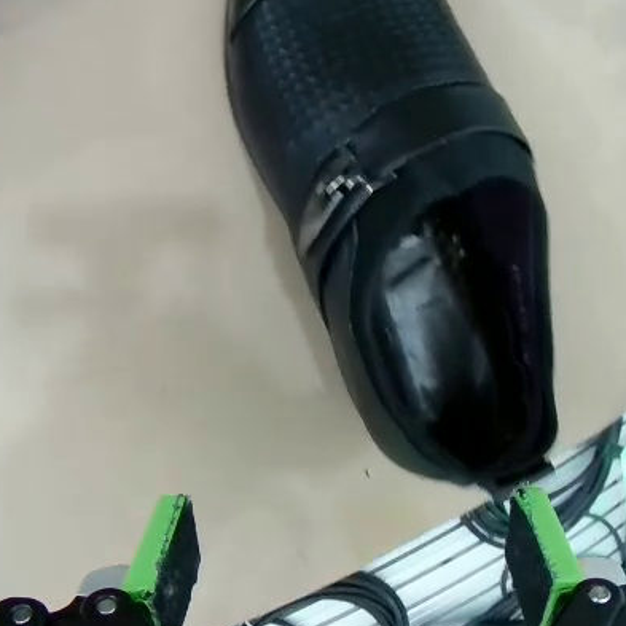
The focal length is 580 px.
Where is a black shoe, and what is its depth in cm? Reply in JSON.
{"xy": [389, 153], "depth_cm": 16.7}
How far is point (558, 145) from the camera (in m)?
0.270
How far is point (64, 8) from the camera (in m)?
0.199
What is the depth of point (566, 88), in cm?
26.4
